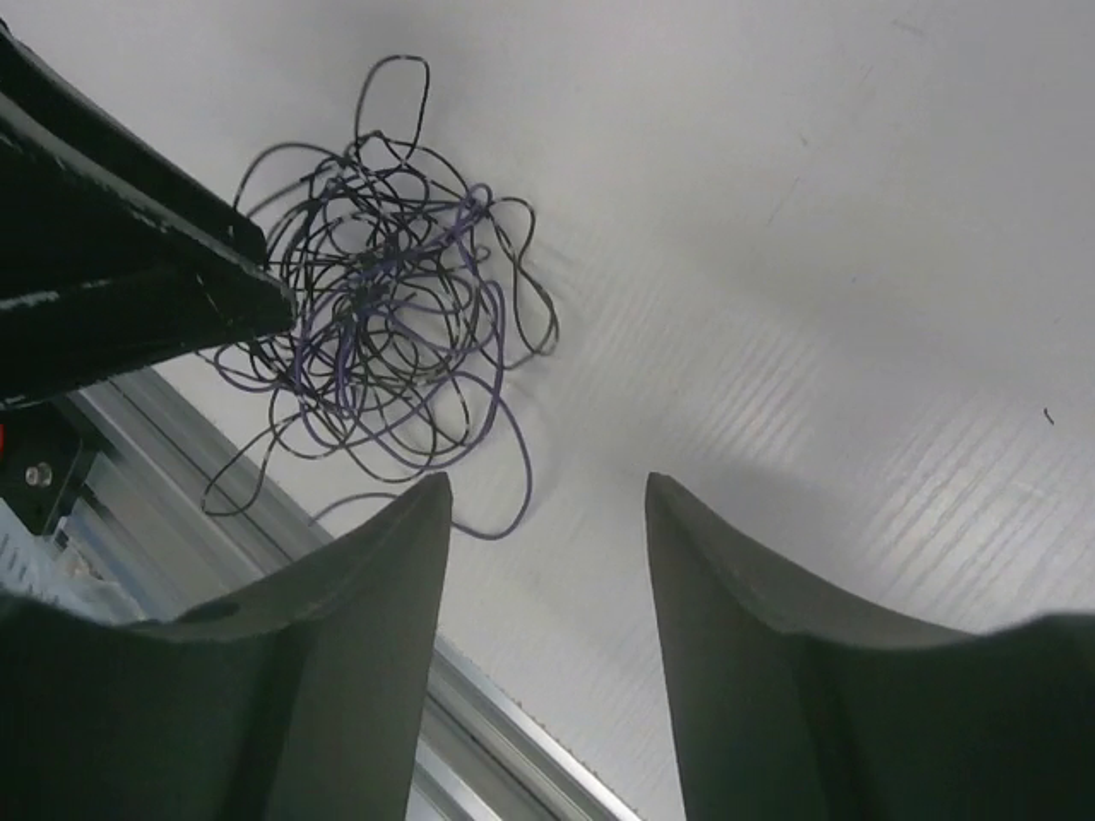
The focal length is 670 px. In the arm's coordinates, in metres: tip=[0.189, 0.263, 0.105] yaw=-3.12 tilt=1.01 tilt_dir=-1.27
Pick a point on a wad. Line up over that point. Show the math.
Wad: at (378, 327)
Where the gripper would land: (650, 486)
Offset right in the image ≈ -0.113 m
Offset up in the image ≈ 0.064 m
Image right, in the arm's axes = (cos(yaw), sin(yaw)) = (cos(-3.12), sin(-3.12)) = (-1.000, -0.022)
Image up, in the arm's axes = (-sin(yaw), cos(yaw)) = (0.022, -1.000)
Move = offset right * image right + offset up * image up = -0.113 * (-1.000, -0.022) + 0.064 * (0.022, -1.000) = (0.114, -0.062) m
New position = tip + move = (0.189, 0.263) + (0.114, -0.062) = (0.303, 0.201) m
Distance to move = sqrt(0.114^2 + (-0.062)^2) = 0.130 m
Lined up to begin with (within 0.02 m)? 0.130 >= 0.02, so no
